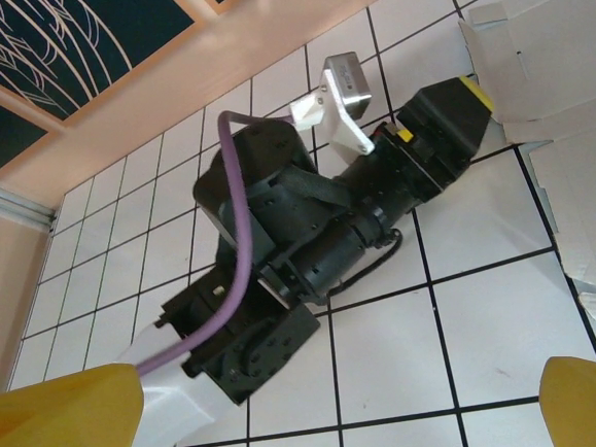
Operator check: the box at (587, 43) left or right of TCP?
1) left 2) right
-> 2) right
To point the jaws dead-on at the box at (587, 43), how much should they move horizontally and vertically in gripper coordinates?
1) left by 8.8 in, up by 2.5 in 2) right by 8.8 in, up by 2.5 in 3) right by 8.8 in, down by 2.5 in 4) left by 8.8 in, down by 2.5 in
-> 2) right by 8.8 in, up by 2.5 in
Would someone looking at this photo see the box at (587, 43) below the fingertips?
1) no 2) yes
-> 1) no
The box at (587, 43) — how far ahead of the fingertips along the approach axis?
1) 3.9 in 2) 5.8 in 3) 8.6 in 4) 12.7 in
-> 4) 12.7 in
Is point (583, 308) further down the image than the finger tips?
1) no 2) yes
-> 1) no
